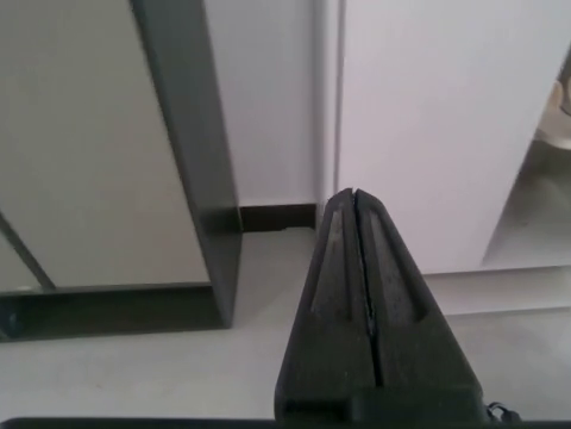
How far do you reckon the surface at (x=117, y=378) is from the surface at (x=77, y=213) in cm? Reply in plain English. Answer: The distance is about 31.2 cm.
i need the depth for the surface at (x=374, y=144)
Give it in cm. Reply in plain English. Answer: 46.0 cm or so.
Report the depth value at the surface at (x=117, y=378). Give it in cm. Reply in plain English. Answer: 67.6 cm.
Is the surface at (x=77, y=213) farther from the camera than the surface at (x=256, y=57), or is it the other way around? Reply in plain English. Answer: The farther one is the surface at (x=256, y=57).
